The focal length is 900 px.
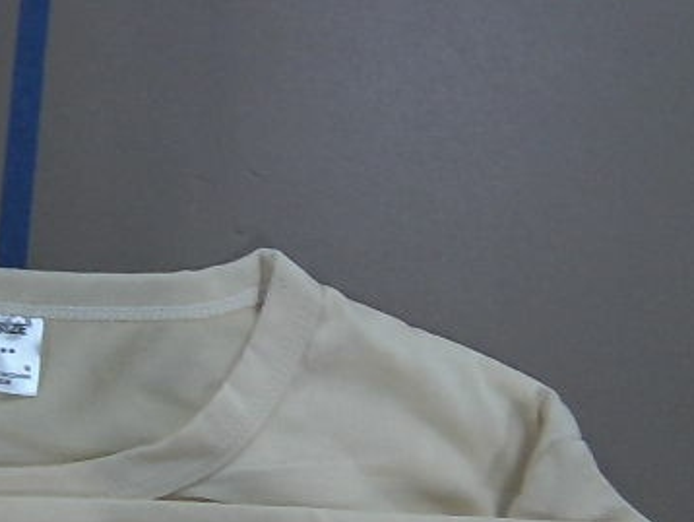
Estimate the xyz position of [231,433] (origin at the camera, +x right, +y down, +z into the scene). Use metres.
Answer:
(-0.038, 0.056, 0.289)

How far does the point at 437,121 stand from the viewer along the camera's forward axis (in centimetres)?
33.0

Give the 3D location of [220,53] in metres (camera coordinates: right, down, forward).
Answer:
(-0.045, -0.072, 0.320)

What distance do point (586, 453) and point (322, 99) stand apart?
0.495ft

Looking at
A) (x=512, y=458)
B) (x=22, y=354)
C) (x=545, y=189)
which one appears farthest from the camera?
(x=545, y=189)

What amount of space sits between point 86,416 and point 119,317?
34 millimetres

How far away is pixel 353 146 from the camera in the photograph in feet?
1.056

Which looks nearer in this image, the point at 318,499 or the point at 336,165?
the point at 318,499

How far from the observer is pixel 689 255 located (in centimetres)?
33.7

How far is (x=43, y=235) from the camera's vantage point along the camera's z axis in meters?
0.293

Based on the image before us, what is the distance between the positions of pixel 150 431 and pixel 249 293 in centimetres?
5.6

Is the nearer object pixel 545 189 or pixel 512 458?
pixel 512 458

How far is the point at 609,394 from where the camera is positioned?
0.320 m

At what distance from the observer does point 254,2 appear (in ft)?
1.074

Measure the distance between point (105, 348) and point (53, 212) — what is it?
0.160 ft

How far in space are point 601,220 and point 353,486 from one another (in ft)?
0.430

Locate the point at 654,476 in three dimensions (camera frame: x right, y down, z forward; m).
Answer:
(0.106, 0.075, 0.316)

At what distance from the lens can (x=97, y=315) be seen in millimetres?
289

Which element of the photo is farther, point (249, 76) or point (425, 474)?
point (249, 76)

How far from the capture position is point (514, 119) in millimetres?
337

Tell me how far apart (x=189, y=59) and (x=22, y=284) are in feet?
0.319

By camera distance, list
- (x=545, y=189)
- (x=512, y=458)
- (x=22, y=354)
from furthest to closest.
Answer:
(x=545, y=189), (x=512, y=458), (x=22, y=354)

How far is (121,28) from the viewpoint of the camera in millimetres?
315
